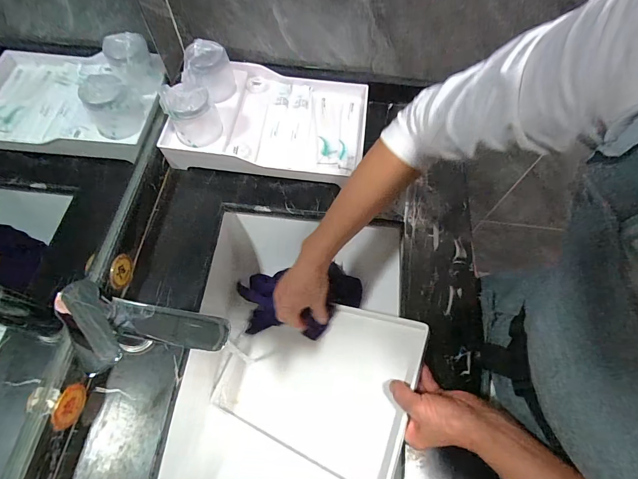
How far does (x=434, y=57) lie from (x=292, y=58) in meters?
0.254

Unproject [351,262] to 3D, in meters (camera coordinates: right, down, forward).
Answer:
(0.058, 0.042, 0.625)

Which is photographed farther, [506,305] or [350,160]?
[350,160]

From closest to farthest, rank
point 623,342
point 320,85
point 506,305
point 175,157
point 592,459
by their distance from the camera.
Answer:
point 623,342 < point 592,459 < point 506,305 < point 175,157 < point 320,85

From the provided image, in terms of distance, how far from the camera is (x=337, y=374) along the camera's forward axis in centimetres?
50.5

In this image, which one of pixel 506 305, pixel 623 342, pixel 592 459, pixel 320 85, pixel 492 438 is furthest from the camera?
pixel 320 85

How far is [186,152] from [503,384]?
549 millimetres

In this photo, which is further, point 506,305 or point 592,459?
point 506,305

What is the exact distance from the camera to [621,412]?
0.708 ft

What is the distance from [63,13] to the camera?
0.606 m

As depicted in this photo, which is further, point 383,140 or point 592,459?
point 383,140

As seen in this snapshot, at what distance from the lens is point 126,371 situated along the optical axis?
459 mm

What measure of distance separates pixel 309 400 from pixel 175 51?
62.6 centimetres

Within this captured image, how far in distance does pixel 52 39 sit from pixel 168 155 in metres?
0.361

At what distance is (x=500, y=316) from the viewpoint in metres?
0.434

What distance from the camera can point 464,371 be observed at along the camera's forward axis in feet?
1.533

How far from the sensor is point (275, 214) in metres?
0.586

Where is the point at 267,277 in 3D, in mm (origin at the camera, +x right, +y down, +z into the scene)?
(-94, 70, 629)

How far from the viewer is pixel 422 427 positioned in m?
0.390

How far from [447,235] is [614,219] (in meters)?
0.353

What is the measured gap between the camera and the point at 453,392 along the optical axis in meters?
0.404

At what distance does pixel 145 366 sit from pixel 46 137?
1.425 feet

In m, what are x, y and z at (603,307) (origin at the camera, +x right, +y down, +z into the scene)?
(0.179, 0.043, 0.218)
